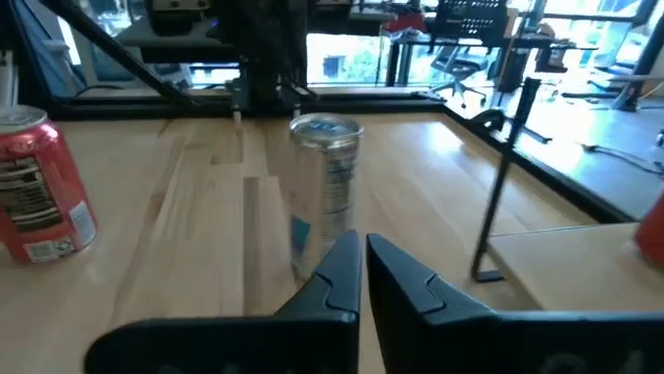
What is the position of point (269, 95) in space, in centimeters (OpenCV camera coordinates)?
(-12.6, -16.9, 61.2)

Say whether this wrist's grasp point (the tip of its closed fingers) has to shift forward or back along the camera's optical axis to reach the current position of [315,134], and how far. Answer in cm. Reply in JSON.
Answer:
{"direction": "forward", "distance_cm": 12.6}

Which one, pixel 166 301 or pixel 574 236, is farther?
pixel 574 236

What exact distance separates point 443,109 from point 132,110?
595 millimetres

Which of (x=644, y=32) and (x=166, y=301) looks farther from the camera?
(x=644, y=32)

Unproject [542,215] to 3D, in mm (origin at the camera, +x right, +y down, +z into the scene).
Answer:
(247, 33, 406)

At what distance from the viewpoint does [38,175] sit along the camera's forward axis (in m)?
0.250

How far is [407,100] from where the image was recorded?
73.7 cm

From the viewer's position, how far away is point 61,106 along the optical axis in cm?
55.2

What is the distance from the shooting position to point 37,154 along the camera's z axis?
9.66 inches

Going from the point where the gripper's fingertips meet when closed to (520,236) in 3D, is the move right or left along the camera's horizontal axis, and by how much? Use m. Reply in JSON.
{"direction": "right", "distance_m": 0.150}

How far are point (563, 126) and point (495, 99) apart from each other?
27.12 inches

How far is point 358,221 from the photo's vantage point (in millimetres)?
373

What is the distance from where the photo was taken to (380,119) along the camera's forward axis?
25.76 inches

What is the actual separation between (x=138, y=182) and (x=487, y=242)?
39.8 cm

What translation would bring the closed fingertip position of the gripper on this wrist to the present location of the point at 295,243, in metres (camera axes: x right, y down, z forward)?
(-0.047, 0.028, 0.175)

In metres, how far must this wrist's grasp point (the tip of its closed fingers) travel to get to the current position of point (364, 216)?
0.276

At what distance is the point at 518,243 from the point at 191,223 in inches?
12.38

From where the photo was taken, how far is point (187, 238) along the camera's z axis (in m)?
0.333

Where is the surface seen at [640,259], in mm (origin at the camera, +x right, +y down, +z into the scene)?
(252, 59, 278)

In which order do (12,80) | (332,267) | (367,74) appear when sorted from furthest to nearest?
(367,74) → (12,80) → (332,267)

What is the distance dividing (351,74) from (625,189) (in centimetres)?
245.1

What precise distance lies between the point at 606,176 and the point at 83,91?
2986mm

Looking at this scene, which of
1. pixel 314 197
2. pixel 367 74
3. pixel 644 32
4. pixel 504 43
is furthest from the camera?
pixel 644 32

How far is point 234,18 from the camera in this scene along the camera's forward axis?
28.7 cm

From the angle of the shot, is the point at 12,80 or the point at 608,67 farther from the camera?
the point at 608,67

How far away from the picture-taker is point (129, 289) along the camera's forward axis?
27.6 centimetres
